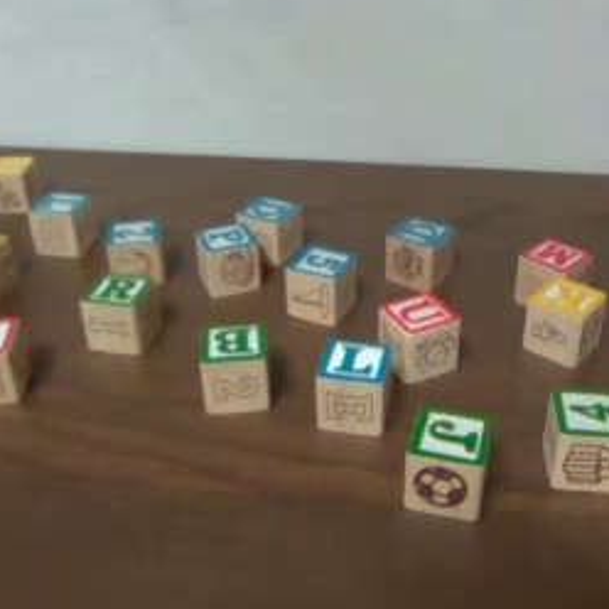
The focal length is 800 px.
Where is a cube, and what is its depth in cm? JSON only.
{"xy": [453, 435], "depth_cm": 31.6}
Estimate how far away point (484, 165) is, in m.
0.616
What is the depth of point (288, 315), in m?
0.442
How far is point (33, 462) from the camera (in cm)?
34.6
